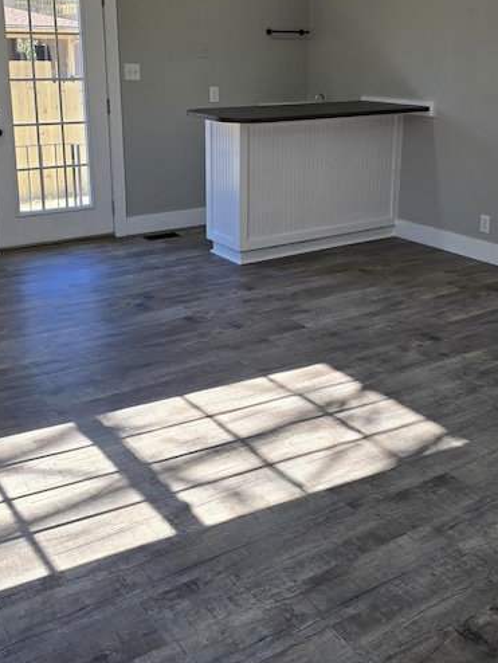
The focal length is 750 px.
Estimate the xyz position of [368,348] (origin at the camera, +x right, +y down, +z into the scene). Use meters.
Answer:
(0.60, 0.08, 3.78)

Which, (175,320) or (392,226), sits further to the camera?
(392,226)

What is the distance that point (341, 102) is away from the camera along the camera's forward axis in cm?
585

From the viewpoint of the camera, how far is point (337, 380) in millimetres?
3443

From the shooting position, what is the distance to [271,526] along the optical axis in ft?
8.09

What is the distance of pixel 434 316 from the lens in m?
4.18

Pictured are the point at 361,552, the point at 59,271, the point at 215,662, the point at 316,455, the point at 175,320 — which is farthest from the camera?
the point at 59,271

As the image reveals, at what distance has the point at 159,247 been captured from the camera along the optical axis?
217 inches

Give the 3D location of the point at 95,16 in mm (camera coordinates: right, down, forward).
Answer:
(-1107, -2264, 5186)

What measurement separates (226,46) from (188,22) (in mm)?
381

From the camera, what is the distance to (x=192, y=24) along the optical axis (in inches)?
221

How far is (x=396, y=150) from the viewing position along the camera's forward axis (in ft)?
18.4

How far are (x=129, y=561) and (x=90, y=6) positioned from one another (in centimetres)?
419

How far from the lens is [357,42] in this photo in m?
5.77

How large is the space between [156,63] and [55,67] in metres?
0.78

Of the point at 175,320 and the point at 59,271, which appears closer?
the point at 175,320

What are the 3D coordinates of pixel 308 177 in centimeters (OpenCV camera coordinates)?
(42, -109, 522)

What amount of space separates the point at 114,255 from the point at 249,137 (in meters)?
1.30

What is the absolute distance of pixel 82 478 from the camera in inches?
107

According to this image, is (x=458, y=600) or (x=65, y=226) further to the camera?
(x=65, y=226)

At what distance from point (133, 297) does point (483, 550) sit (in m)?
2.71

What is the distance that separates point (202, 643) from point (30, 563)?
0.61 meters

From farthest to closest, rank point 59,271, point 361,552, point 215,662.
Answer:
point 59,271 → point 361,552 → point 215,662
